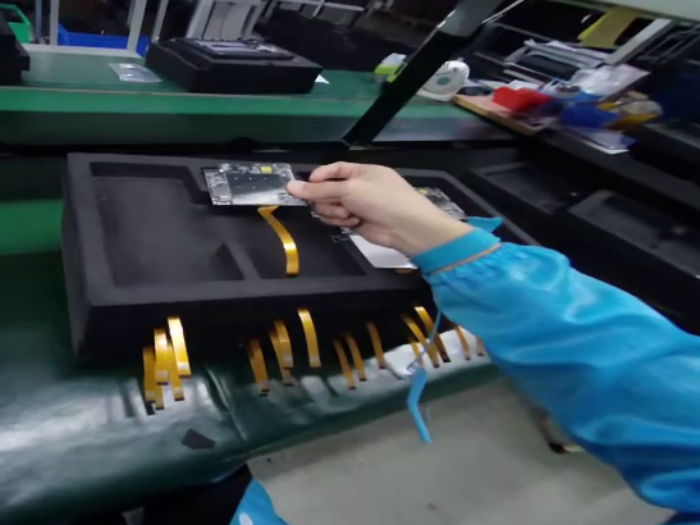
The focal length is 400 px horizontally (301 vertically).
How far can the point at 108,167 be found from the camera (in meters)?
0.333

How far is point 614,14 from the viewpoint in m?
1.680

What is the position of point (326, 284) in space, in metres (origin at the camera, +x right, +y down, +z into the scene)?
(-0.016, 0.023, 0.351)

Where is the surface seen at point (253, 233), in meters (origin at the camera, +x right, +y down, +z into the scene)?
(-0.079, -0.035, 0.383)

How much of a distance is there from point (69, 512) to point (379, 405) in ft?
1.195

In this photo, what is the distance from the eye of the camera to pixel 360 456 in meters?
1.329

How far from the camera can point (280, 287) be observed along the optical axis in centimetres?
32.1

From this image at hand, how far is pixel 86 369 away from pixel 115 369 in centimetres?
3.2

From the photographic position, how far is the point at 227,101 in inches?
38.29

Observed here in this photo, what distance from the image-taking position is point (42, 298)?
356mm

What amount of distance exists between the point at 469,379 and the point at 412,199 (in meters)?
0.453

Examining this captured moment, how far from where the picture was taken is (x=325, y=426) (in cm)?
49.1

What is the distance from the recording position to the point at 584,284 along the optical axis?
1.317 ft

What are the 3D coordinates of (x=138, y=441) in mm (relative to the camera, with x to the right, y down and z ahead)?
(-175, 222, 339)

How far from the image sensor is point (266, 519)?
501mm
